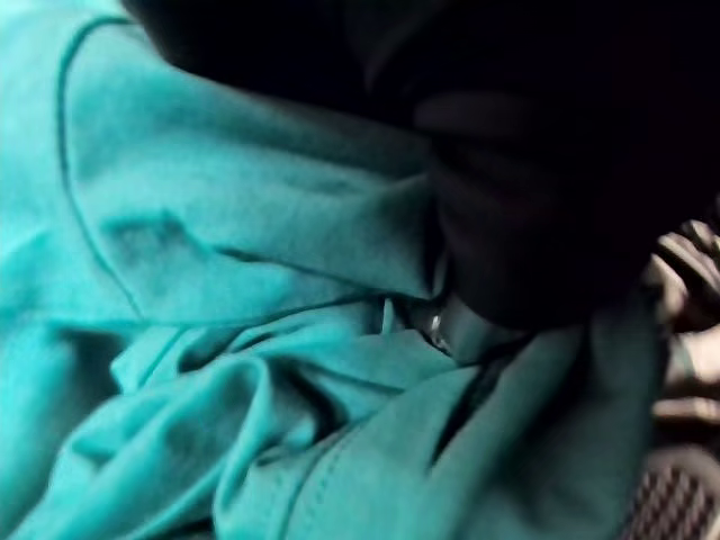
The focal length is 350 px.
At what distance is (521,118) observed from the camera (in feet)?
0.202

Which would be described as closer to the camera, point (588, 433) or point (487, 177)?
point (487, 177)

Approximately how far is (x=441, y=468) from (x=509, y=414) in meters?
0.024

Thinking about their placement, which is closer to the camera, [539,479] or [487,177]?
[487,177]

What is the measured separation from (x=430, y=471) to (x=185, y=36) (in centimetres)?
12.4

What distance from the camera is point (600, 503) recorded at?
9.4cm

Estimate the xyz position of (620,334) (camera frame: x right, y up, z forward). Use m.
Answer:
(0.055, -0.009, 0.076)

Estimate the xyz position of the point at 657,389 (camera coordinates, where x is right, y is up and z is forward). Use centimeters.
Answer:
(4.3, -1.4, 5.2)

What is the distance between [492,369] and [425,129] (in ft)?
0.218

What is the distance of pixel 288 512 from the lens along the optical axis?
9.4cm

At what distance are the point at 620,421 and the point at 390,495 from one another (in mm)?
62

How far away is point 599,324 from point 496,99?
6.0 centimetres

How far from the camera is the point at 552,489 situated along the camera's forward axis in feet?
0.322

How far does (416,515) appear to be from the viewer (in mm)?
93

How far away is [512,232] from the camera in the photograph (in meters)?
0.079

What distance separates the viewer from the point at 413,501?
94mm

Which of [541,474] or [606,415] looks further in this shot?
[541,474]

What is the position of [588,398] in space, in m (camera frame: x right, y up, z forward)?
(0.056, -0.026, 0.088)

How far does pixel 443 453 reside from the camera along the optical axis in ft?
0.315

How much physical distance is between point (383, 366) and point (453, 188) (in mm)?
49

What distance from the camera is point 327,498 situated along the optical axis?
95mm
